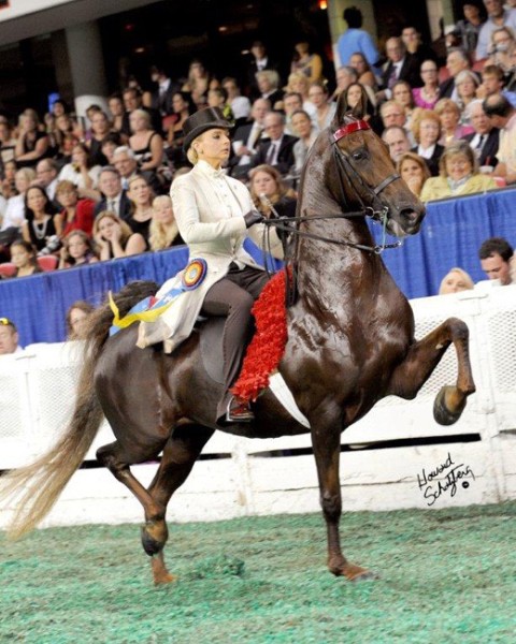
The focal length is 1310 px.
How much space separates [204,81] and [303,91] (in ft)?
8.88

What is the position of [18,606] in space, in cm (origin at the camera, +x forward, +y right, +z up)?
(661, -121, -144)

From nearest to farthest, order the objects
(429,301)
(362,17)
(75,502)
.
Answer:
(429,301) → (75,502) → (362,17)

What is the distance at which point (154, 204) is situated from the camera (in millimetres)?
12133

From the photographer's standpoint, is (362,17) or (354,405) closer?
(354,405)

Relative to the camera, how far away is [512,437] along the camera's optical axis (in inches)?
325

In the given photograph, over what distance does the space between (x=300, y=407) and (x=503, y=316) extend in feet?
6.97

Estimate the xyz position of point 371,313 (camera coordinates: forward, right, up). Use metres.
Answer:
(6.46, 0.56, 0.04)

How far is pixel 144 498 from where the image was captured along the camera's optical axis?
7324mm

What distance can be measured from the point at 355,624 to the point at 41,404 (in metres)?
5.48

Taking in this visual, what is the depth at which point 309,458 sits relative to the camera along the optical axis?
9039 mm

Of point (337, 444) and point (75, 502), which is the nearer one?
point (337, 444)

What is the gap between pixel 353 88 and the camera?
1186 cm

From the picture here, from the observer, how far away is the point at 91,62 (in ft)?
62.7

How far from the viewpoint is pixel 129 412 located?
757cm

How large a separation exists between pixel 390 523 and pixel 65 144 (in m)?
11.0

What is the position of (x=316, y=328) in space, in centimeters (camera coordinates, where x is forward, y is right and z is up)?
(655, 29, -4)

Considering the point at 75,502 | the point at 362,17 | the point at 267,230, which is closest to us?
the point at 267,230

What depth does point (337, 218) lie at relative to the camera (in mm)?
6598

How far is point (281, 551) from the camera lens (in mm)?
7660

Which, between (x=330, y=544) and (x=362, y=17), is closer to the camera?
(x=330, y=544)

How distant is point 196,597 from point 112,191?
8.53 meters

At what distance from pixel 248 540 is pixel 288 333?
2.10m
